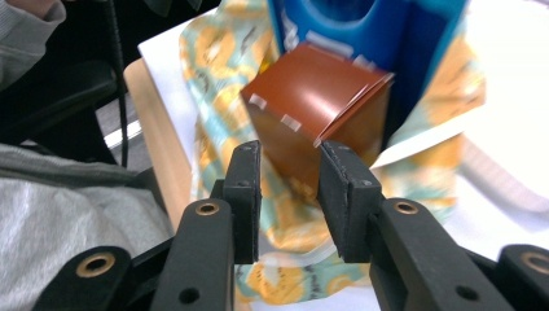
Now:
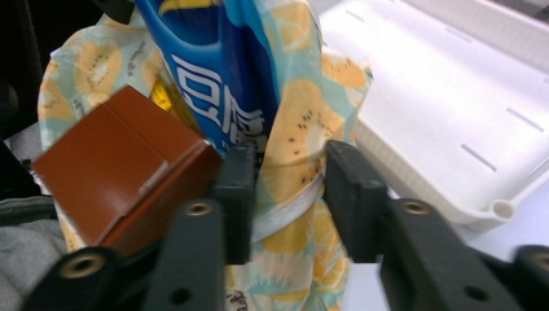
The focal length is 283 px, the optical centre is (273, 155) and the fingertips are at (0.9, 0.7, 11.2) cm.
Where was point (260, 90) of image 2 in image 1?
[403, 55]
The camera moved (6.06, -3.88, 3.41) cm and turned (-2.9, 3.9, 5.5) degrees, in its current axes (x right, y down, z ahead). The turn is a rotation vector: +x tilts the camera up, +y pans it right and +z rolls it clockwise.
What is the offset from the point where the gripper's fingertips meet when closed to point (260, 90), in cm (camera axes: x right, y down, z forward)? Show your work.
Same point in image 1: (403, 55)
Lens distortion: small
Without the rotation = (403, 55) rotated by (2.9, -3.9, -5.5) degrees = (372, 30)
Parallax in x = 372 − 260 = 112 px
Pixels from centre = 372 − 273 = 99 px
Depth = (focal length × move right − pixels from centre × move ahead) ÷ parallax = (283 × 6.06 − 99 × 3.41) ÷ 112 = (1714.98 − 337.59) ÷ 112 = 1377.39 ÷ 112 = 12.3 cm
Right of the camera = (x − centre x) × depth ÷ focal length = (260 − 273) × 12.3 ÷ 283 = -0.6 cm
Down from the camera = (y − centre y) × depth ÷ focal length = (90 − 155) × 12.3 ÷ 283 = -2.8 cm
Offset = (right, down, depth) − fingertips = (-0.6, -2.8, 12.3) − (0.9, 0.7, 11.2) = (-1.5, -3.5, 1.1) cm
Between the fingers? no
